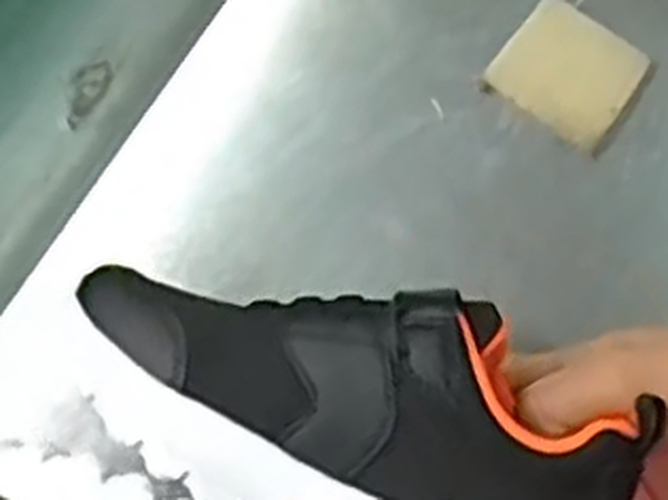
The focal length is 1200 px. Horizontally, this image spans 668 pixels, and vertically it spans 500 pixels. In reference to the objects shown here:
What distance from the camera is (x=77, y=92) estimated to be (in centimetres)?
53.0

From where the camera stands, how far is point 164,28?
20.78 inches

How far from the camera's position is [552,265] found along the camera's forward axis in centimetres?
47.0

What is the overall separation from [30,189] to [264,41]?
0.380ft

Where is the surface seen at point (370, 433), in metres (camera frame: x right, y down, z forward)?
(0.012, 0.057, 0.380)

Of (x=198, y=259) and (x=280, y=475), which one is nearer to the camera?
(x=280, y=475)

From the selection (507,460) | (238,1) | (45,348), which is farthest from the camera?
(238,1)

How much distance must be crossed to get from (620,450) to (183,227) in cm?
20.2

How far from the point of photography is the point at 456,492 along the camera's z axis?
371 mm

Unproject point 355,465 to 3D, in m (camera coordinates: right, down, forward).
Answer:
(0.007, 0.067, 0.382)

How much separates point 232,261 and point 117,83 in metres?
0.100

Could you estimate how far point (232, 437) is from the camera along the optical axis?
0.389 meters

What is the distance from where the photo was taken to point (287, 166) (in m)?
0.492

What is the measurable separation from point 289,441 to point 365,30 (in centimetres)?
18.6

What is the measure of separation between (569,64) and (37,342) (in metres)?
0.230

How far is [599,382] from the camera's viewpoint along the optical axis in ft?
1.311

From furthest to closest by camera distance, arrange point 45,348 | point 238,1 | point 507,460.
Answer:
point 238,1 > point 45,348 > point 507,460

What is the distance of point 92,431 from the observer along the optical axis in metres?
0.398

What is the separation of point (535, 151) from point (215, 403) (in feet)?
0.555

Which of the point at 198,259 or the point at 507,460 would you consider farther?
the point at 198,259

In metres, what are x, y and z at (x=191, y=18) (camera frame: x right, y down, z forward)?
(-0.060, -0.101, 0.527)

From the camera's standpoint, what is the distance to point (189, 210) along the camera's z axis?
494 mm
